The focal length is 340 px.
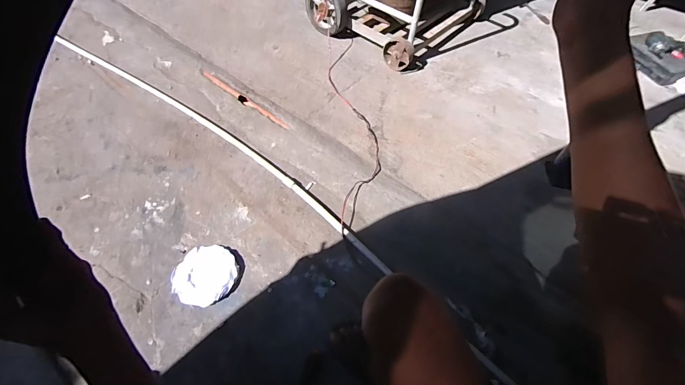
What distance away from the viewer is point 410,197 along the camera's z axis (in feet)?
3.628

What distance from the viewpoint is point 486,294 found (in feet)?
3.027

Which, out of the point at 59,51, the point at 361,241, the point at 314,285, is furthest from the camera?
the point at 59,51

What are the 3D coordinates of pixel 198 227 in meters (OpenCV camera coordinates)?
(-0.425, 0.105, 1.003)

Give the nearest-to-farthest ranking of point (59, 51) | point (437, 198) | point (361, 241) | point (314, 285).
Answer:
point (314, 285) < point (361, 241) < point (437, 198) < point (59, 51)

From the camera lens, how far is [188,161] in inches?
45.13

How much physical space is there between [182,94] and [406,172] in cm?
91.9

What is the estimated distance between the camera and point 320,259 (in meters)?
0.978

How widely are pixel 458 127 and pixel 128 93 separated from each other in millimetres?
1283

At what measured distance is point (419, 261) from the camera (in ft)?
3.226

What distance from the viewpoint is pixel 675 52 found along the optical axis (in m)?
1.543

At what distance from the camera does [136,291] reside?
0.869 meters

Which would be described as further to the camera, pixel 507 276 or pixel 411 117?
pixel 411 117

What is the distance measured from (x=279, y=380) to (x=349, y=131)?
85.8 centimetres

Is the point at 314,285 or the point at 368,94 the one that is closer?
the point at 314,285

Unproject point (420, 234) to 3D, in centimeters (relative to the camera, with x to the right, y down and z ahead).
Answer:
(23.3, 12.4, 101.4)

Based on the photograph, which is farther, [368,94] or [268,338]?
[368,94]

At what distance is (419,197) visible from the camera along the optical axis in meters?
1.123

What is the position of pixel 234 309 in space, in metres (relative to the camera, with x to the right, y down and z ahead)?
(-0.277, 0.300, 0.865)

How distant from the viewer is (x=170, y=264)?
3.032ft

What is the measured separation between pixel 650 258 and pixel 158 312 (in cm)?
93.6

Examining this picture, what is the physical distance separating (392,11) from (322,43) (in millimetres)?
346

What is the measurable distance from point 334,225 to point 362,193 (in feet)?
0.492
